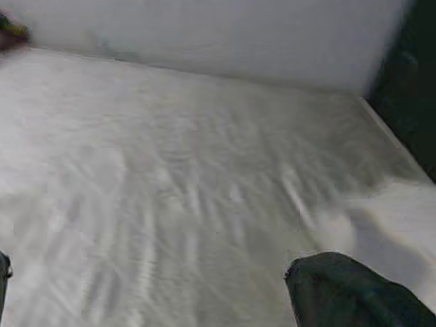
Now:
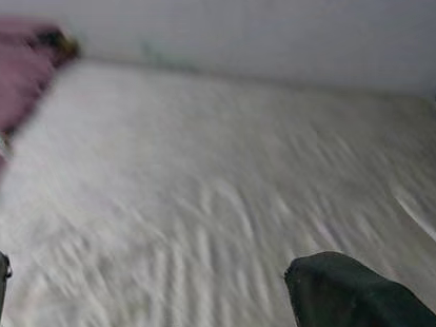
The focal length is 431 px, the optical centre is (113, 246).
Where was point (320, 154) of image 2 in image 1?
[224, 135]
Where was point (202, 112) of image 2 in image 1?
[127, 94]
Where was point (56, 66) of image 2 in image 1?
[1, 49]
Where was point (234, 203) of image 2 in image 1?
[119, 169]
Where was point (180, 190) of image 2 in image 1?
[73, 156]
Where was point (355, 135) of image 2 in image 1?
[267, 121]
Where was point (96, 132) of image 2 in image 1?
[17, 106]
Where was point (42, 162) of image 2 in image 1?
out of view
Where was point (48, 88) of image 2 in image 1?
out of view
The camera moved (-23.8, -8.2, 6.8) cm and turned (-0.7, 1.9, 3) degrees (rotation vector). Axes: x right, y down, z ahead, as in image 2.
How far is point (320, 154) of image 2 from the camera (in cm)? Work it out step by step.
In image 1: (224, 135)
Lens distortion: small
Corrected for the turn = (224, 135) rotated by (0.7, -1.9, -3) degrees = (203, 125)
Shift in x = 203 - 320 = -117 px
Pixels from centre = 203 - 113 = 90 px
Depth = (focal length * move right - pixels from centre * move ahead) / shift = (431 * (-23.8) - 90 * 6.8) / (-117) = (-10257.8 - 612) / (-117) = -10869.8 / (-117) = 92.9 cm
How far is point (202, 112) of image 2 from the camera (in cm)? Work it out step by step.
In image 1: (127, 94)
Lens distortion: small
Corrected for the turn = (127, 94) rotated by (0.7, -1.9, -3) degrees = (105, 88)
Shift in x = 105 - 202 = -97 px
Pixels from centre = 105 - 113 = -8 px
Depth = (focal length * move right - pixels from centre * move ahead) / shift = (431 * (-23.8) - (-8) * 6.8) / (-97) = (-10257.8 - (-54.4)) / (-97) = -10203.4 / (-97) = 105.2 cm
